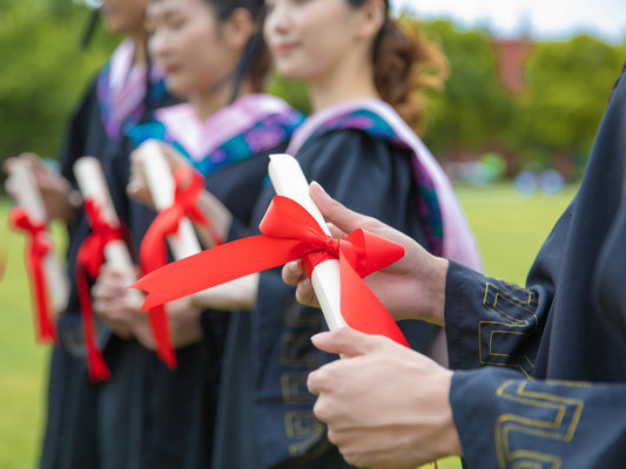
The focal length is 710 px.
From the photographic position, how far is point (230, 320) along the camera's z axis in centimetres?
205

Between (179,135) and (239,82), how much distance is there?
0.27m

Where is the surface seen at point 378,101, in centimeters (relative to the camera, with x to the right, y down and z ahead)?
(17, -35, 185)

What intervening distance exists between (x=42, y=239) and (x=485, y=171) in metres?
44.6

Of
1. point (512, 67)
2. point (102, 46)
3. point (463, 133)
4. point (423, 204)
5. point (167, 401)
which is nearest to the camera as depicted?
point (423, 204)

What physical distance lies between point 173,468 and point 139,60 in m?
1.61

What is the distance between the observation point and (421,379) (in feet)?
2.53

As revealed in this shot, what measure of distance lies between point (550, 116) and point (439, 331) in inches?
1740

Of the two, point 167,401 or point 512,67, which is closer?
point 167,401

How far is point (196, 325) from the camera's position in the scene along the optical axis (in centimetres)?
209

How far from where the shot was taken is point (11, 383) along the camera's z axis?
5.53 meters

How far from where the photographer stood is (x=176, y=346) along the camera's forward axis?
2.09 meters

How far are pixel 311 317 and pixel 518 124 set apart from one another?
4549 cm

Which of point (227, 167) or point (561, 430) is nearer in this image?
point (561, 430)

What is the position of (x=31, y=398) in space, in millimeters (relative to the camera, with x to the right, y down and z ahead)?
(-2078, 1208, 5181)

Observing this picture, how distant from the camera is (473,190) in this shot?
110 feet

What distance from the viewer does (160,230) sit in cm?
180

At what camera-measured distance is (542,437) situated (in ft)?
2.37

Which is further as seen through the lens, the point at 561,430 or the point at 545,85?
the point at 545,85

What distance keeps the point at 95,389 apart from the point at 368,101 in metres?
1.39

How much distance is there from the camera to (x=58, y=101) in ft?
97.5

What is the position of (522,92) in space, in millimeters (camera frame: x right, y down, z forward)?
(13957, -9528, 47279)

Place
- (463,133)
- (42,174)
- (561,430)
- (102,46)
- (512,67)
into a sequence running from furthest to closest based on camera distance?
(512,67), (463,133), (102,46), (42,174), (561,430)
